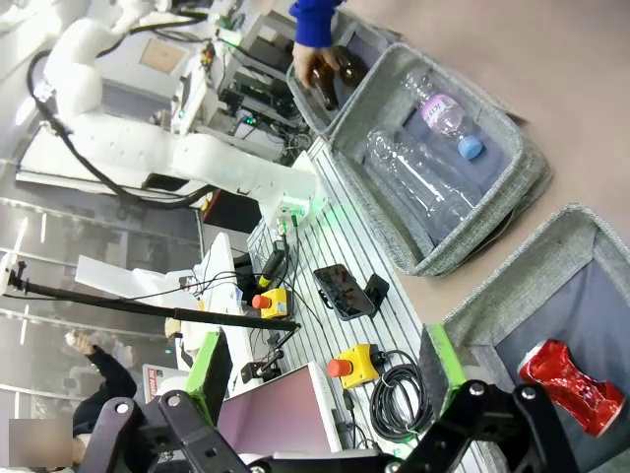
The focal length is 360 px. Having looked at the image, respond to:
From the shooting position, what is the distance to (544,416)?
8.1 centimetres

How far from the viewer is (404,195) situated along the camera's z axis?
1.796ft

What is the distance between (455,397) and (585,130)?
1.322 ft

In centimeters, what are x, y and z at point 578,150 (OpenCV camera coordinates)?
(31.2, -11.1, 33.3)

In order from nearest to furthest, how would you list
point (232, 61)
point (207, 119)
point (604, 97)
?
point (604, 97) < point (232, 61) < point (207, 119)

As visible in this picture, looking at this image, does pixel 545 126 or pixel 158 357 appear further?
pixel 158 357

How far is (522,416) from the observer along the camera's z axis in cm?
8.6

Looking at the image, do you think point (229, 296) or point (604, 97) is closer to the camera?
point (604, 97)

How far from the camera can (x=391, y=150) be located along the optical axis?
58.5 centimetres

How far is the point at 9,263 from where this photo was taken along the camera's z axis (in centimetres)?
45.4

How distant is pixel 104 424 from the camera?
0.085 m

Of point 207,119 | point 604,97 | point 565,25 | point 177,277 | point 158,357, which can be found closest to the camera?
point 604,97

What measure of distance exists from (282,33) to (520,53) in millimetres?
1960

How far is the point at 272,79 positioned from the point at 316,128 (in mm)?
1886

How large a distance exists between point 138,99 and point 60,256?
3.220 m

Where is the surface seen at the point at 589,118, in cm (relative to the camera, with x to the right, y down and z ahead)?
(32.9, -15.0, 32.1)

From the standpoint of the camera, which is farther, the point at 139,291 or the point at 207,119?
the point at 207,119

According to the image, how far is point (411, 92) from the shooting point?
0.541 metres

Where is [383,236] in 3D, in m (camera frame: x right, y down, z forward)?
(0.091, -0.011, 0.475)

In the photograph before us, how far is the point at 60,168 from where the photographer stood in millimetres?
2920

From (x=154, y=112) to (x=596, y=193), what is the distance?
5.767 metres

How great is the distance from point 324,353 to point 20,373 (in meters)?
2.518

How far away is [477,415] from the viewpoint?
0.090 meters
